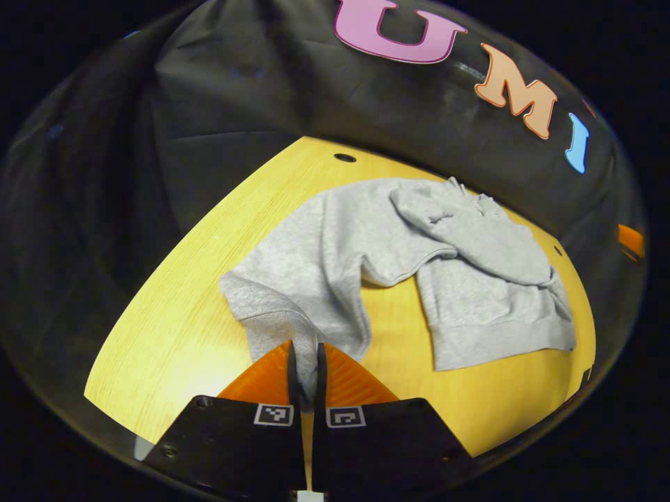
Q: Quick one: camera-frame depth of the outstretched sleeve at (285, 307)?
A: around 14.1 centimetres
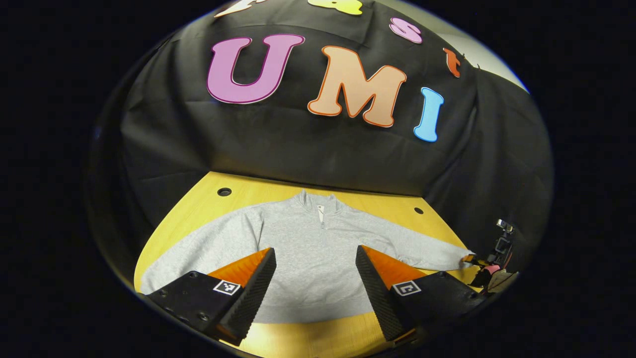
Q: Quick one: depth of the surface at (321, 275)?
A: around 31.1 centimetres
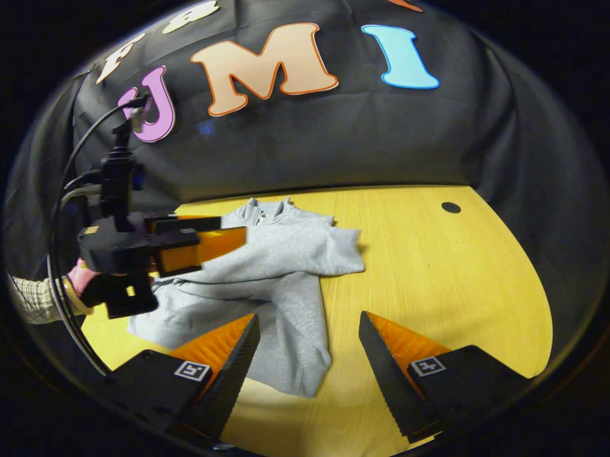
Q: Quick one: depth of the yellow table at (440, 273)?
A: around 27.6 centimetres
